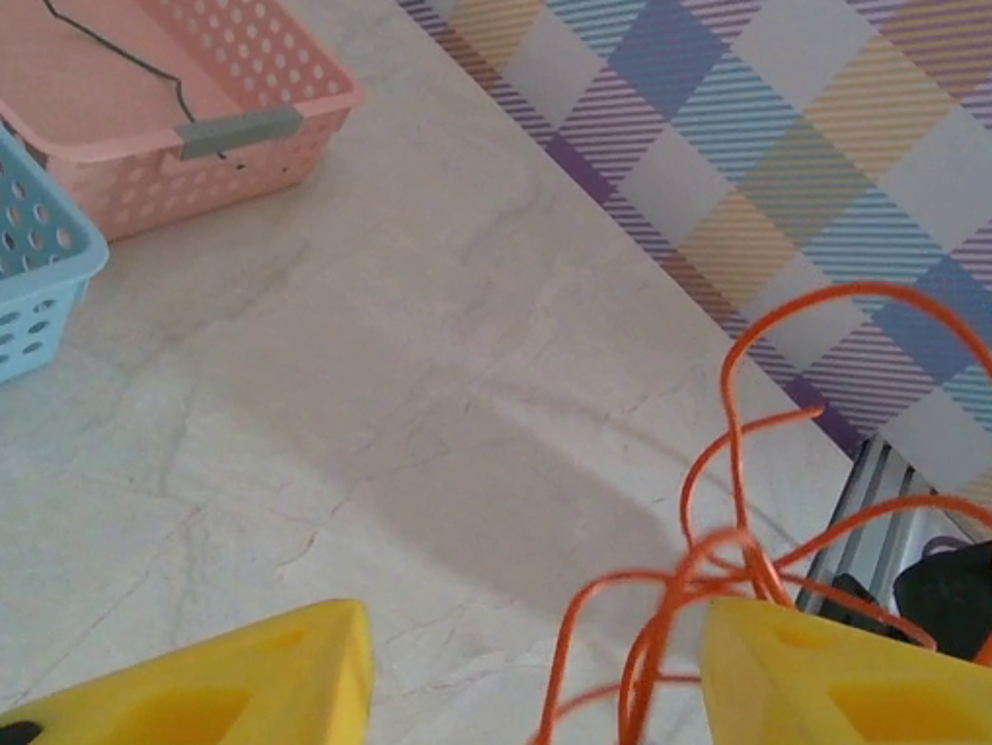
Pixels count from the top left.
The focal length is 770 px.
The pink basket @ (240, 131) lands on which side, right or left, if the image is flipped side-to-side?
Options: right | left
right
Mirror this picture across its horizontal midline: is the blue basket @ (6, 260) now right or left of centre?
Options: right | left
left
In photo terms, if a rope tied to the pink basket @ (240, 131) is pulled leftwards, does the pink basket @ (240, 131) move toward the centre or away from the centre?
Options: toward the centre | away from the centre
away from the centre
